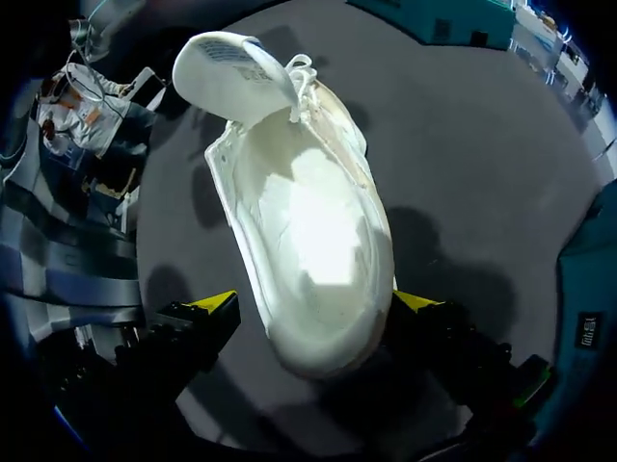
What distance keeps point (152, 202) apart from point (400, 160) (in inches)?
14.89

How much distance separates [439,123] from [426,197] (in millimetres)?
101

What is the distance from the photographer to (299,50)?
11.07 inches

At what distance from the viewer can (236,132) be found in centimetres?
12.1

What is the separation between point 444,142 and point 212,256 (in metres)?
0.295

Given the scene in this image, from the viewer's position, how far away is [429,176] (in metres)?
0.177

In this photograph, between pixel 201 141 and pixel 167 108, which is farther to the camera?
pixel 167 108

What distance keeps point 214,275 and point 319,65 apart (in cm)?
33.5

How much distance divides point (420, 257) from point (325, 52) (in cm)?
34.6

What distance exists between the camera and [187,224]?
0.238m

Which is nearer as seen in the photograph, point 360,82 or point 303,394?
point 303,394

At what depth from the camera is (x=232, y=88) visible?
95mm

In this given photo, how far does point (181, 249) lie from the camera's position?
0.232 m

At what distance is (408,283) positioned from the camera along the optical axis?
0.162 metres

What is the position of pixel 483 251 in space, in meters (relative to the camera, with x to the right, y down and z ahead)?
(0.166, 0.030, 0.146)

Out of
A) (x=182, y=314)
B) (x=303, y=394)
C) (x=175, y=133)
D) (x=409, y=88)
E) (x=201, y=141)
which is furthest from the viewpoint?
(x=175, y=133)

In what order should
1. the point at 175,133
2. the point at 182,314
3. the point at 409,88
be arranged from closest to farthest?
the point at 182,314, the point at 409,88, the point at 175,133

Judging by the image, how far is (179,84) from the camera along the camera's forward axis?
7.3 cm

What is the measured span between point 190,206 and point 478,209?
1.136 feet

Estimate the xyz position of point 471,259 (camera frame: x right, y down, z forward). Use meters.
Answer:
(0.151, 0.036, 0.149)

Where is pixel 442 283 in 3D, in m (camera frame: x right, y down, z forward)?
(0.118, 0.056, 0.152)

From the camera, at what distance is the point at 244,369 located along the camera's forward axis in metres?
0.176

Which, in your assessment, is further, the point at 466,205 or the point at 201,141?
the point at 201,141
